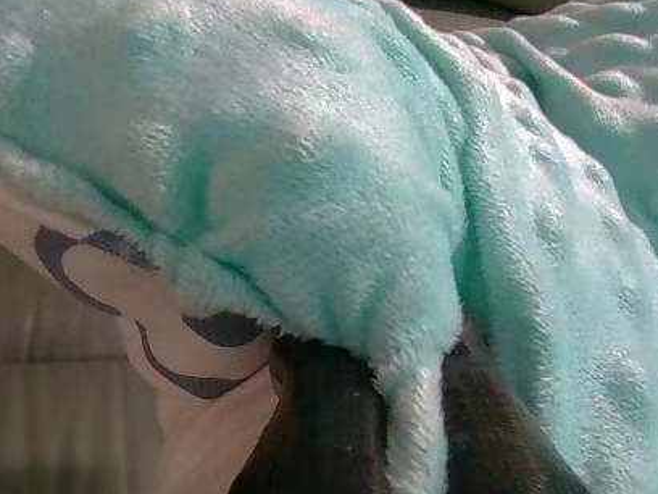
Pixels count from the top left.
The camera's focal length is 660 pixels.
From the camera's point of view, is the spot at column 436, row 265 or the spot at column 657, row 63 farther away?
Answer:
The spot at column 657, row 63
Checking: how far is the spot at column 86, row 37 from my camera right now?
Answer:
0.095 m
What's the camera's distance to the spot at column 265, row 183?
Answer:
0.078 m
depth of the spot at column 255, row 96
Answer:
0.084 m
